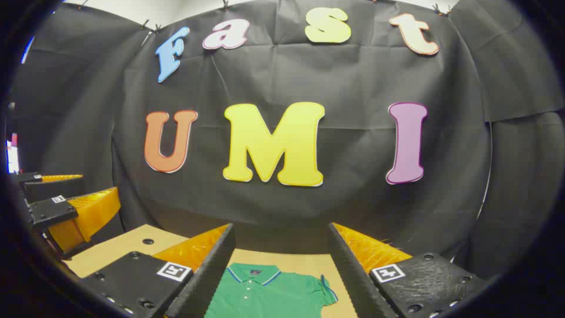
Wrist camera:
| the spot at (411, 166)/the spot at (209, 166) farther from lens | the spot at (209, 166) |
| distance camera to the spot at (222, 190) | 65.0 centimeters |
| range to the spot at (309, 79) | 61.5 centimeters |
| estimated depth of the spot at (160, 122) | 68.8 centimeters |
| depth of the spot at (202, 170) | 66.0 centimeters |
